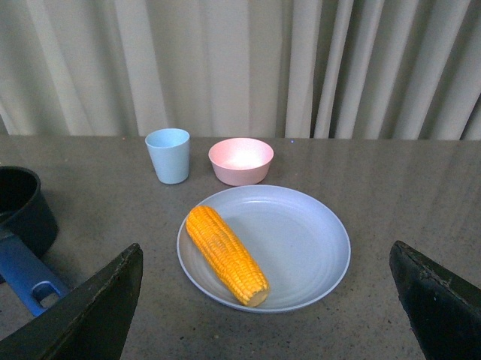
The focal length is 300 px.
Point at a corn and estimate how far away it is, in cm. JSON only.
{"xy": [216, 240], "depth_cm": 36.2}
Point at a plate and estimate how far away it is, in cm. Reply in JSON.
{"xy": [296, 239], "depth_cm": 42.5}
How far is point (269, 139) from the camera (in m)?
0.71
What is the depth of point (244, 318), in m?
0.33
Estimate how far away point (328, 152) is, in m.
0.65
